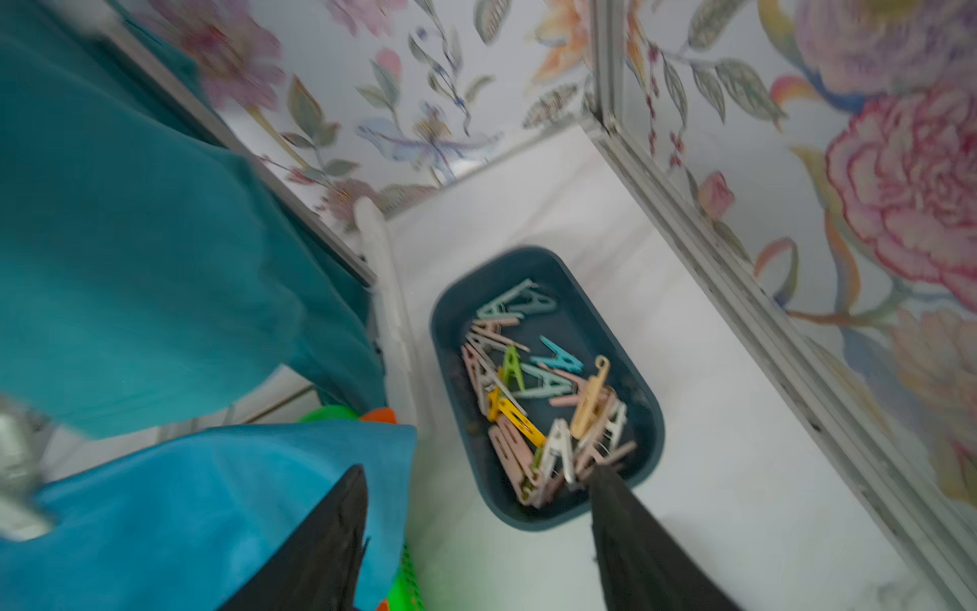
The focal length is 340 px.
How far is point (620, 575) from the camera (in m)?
0.079
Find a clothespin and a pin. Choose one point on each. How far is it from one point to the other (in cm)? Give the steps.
Clothespin: at (585, 414), depth: about 32.7 cm
Pin: at (551, 385), depth: about 36.5 cm
Gap across the image: about 3.0 cm
Depth gap = 36.5 - 32.7 = 3.8 cm
Distance = sqrt(gap across the image^2 + depth gap^2) = sqrt(3.0^2 + 3.8^2) = 4.8 cm
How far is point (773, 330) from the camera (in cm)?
35.6
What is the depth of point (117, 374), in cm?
12.8
